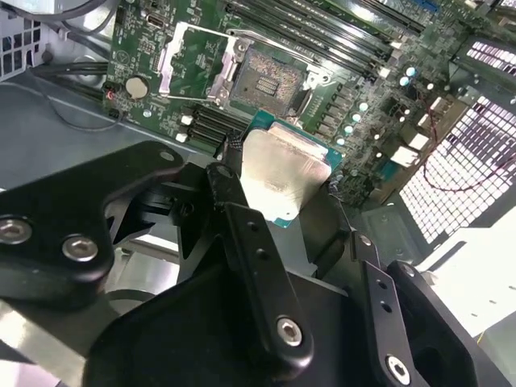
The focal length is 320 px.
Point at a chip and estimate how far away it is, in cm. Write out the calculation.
Pixel: (268, 84)
Opposite edges: (239, 73), (294, 95)
Span in pixels = sqrt((294 - 239)^2 + (95 - 73)^2) = 59 px
True span ≈ 5.6 cm
Distance from the camera = focal length * true span / span in pixels = 320 * 5.6 / 59 = 30.4 cm
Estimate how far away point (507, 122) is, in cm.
23.6
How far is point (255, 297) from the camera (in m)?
0.065
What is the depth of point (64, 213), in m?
0.066
